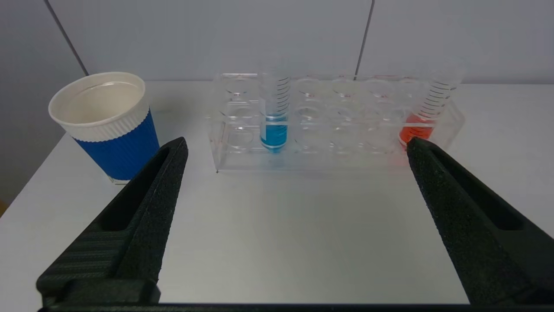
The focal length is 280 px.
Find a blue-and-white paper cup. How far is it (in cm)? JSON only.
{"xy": [98, 107], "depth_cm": 27.9}
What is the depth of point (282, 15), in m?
0.365
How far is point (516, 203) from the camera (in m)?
0.296
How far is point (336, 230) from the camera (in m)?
0.273
